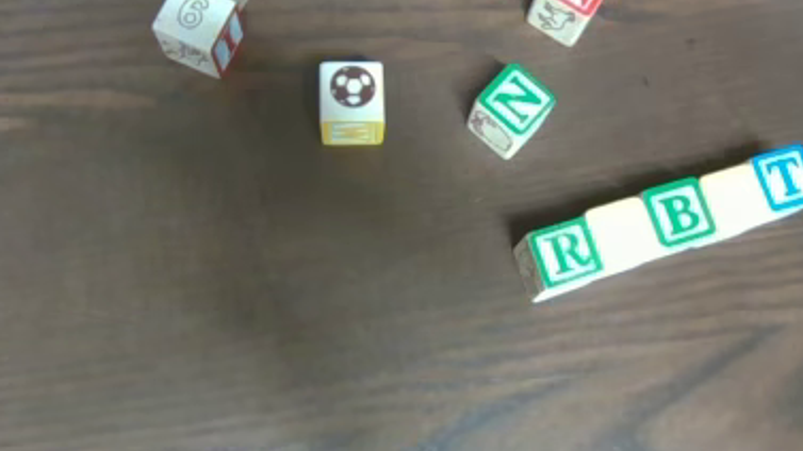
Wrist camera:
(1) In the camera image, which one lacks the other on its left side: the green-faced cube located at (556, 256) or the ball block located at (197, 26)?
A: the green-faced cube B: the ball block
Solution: B
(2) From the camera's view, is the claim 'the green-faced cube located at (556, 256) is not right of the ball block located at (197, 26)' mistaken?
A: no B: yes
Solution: B
